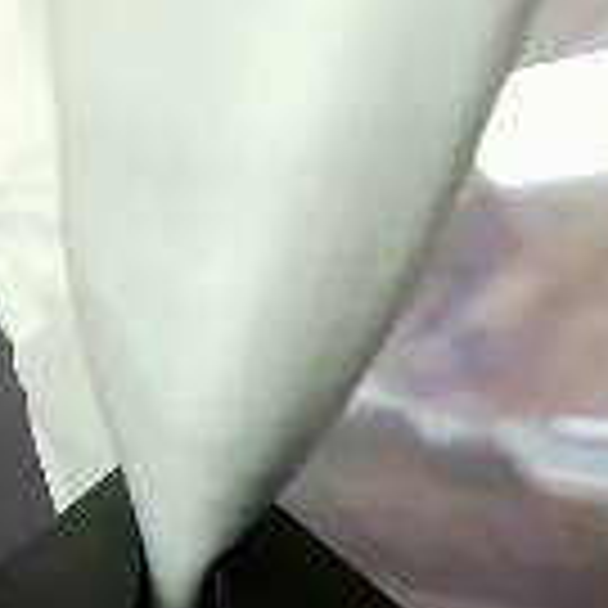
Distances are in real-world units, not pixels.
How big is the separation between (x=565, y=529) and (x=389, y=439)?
0.205 feet

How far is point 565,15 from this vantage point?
14.67 inches

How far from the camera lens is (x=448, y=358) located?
0.360 meters

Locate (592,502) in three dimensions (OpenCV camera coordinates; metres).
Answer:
(0.091, 0.063, 0.340)

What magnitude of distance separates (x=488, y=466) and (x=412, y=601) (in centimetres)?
5.2

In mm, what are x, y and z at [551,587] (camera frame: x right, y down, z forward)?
(79, 91, 338)

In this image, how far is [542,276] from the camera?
1.172ft

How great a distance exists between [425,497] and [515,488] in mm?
29

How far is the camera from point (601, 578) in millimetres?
335

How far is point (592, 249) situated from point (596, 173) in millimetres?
26

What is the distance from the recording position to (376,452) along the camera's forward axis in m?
0.359

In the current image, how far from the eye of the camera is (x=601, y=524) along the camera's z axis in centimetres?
33.8

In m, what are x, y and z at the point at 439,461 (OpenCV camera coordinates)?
(0.045, 0.053, 0.354)

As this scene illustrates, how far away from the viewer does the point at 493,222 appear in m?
0.365

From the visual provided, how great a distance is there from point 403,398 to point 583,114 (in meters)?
0.111

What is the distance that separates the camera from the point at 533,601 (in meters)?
0.339

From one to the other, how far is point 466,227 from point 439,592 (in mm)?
124

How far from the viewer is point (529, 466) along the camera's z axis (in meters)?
0.347
